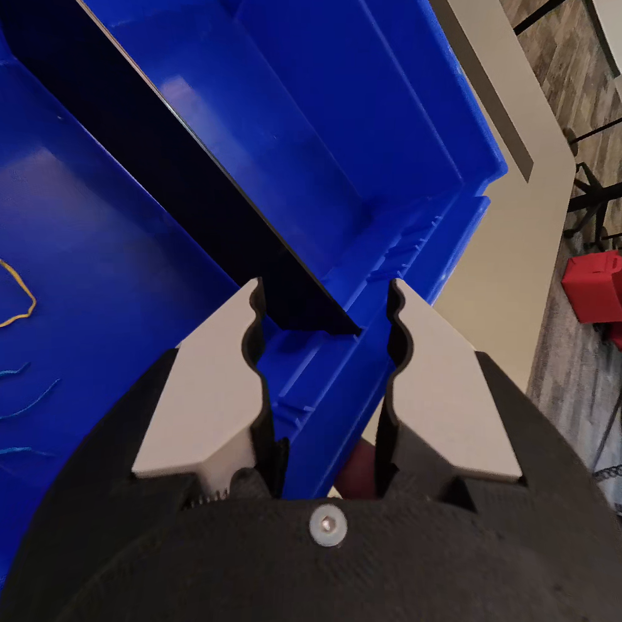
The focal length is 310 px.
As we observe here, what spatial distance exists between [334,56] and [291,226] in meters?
0.105

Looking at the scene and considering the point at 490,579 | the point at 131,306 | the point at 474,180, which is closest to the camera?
the point at 490,579

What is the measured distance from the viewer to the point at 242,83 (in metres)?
0.207

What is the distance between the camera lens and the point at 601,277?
1.912 m

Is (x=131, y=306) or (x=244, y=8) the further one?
(x=244, y=8)

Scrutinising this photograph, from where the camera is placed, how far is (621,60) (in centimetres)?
310.2

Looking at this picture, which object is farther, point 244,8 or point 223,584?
point 244,8

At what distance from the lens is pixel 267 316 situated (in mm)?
194

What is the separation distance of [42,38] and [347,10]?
0.146 metres

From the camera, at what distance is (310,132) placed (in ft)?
0.755

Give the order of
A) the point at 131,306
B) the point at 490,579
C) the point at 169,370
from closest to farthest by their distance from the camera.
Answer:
1. the point at 490,579
2. the point at 169,370
3. the point at 131,306

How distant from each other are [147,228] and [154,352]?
0.065 m

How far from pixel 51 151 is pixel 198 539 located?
7.19 inches

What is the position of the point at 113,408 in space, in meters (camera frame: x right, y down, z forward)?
(-0.046, 0.023, 0.075)

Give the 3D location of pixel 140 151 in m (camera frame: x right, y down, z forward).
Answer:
(-0.076, -0.071, 0.144)

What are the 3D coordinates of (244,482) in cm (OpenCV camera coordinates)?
(-1.2, 3.2, 5.9)

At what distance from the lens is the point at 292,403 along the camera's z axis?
0.447 feet

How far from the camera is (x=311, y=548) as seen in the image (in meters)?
0.047

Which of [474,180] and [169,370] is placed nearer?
[169,370]

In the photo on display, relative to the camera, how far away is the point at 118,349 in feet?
0.520

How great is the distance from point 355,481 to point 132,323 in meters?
0.130

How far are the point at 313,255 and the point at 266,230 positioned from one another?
9.2cm

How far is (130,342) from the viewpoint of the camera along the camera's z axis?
161 mm
